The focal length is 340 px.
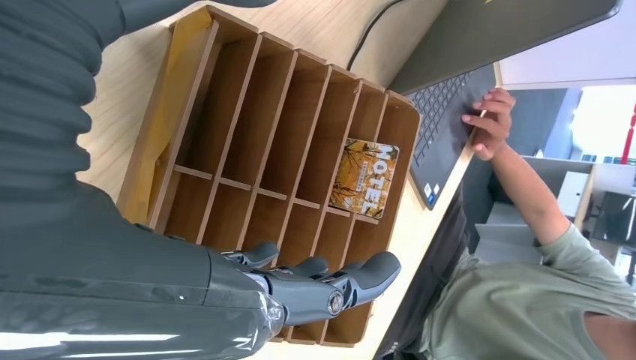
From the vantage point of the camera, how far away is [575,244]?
2.613ft

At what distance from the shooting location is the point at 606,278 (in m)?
0.755

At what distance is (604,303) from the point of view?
719 millimetres

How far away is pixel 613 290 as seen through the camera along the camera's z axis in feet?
2.407

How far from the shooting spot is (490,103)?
71.5 centimetres

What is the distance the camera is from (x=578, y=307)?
72.1 cm
